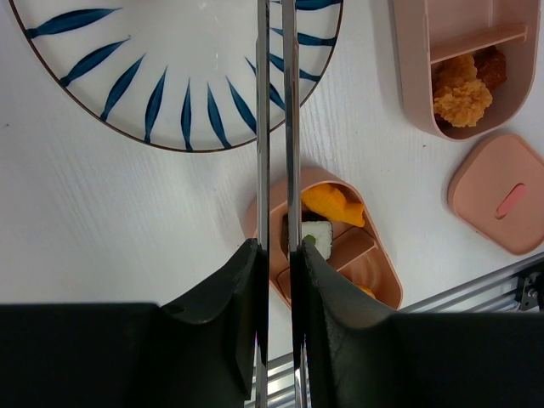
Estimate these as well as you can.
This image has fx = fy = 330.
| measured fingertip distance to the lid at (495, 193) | 32.7 centimeters. |
